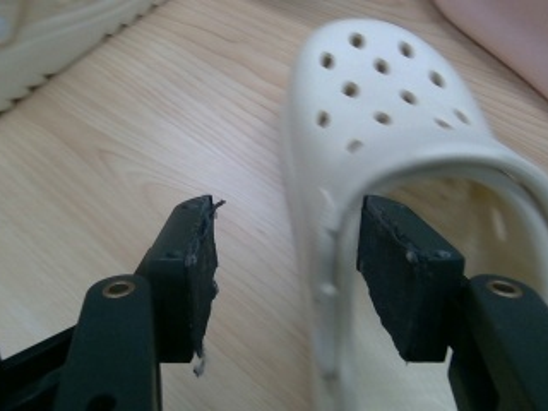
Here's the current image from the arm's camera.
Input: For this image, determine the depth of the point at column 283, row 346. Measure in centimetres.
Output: 19.3 cm
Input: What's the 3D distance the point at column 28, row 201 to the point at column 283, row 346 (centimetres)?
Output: 19.3 cm
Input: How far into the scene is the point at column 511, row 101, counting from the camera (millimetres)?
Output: 239 mm
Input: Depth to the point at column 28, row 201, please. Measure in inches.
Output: 9.5 in
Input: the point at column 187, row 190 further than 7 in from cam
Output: yep
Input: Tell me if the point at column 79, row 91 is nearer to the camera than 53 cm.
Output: yep
